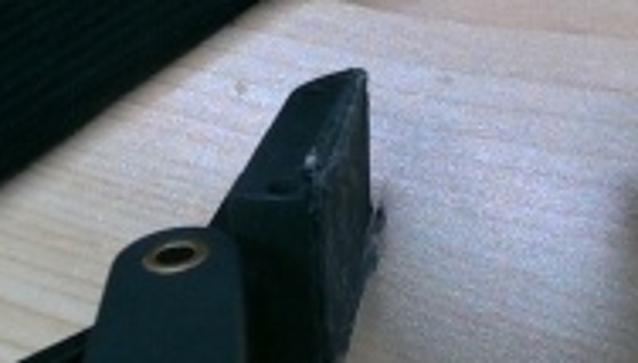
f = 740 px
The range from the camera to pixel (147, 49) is 124 millimeters.
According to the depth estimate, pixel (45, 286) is 113 millimeters from the camera.
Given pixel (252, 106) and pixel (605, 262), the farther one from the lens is pixel (252, 106).
